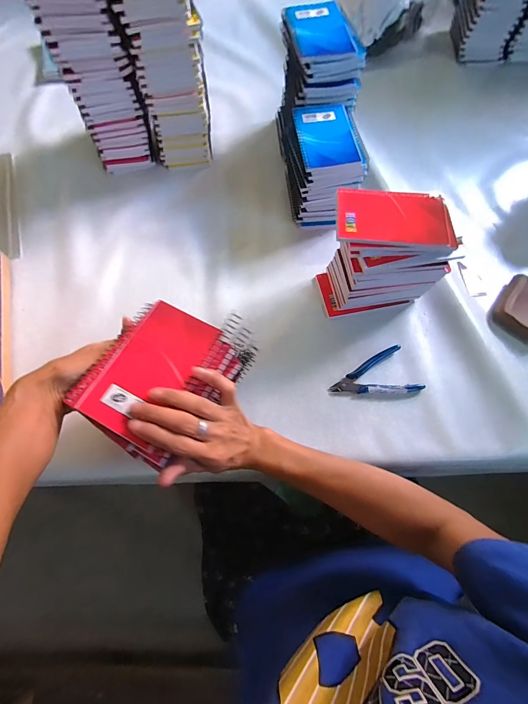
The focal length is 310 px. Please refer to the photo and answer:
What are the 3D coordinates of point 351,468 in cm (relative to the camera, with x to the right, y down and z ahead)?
(9.7, 13.1, 34.6)

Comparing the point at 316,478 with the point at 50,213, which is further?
the point at 50,213

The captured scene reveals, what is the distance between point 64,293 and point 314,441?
0.447m

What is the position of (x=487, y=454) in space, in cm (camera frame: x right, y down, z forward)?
(29.3, 13.4, 41.0)

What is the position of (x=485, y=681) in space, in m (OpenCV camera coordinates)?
(0.134, 0.201, 0.188)

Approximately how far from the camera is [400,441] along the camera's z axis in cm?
41.6

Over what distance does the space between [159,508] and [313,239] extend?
1226 mm

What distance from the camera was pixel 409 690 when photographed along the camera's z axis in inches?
7.75

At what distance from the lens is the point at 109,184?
1.933 feet

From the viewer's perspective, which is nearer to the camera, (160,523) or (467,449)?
(467,449)

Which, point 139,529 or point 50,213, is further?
point 139,529

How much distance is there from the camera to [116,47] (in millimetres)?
441

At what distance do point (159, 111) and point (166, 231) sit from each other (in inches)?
7.22

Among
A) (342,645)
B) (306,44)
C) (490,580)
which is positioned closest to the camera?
(490,580)

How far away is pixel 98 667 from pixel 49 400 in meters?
1.250

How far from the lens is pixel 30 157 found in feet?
2.005

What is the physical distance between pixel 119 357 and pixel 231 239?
0.328 metres

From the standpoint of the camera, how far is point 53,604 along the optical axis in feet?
3.196

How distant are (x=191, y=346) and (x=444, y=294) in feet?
1.338

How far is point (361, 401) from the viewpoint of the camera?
43.3 centimetres

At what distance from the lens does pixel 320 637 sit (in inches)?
10.94

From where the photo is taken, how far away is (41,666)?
0.901 meters

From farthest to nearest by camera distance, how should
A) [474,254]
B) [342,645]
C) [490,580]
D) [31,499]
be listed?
[31,499] > [474,254] > [342,645] > [490,580]
